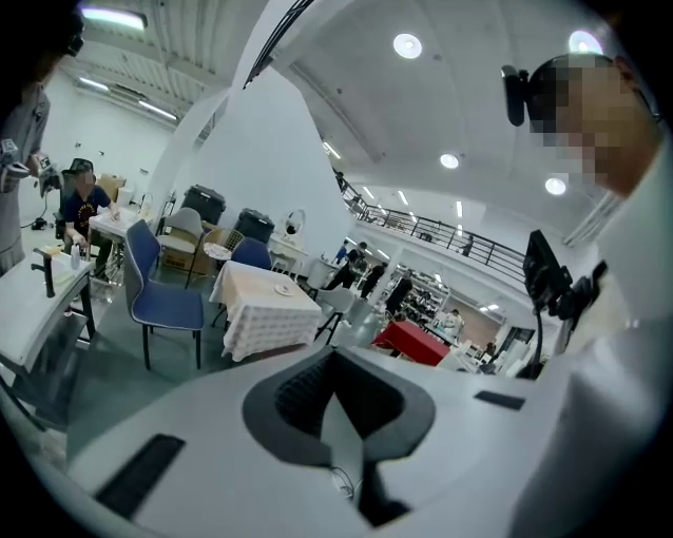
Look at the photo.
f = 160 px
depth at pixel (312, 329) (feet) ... 4
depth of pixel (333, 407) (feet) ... 3
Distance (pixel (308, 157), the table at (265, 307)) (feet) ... 11
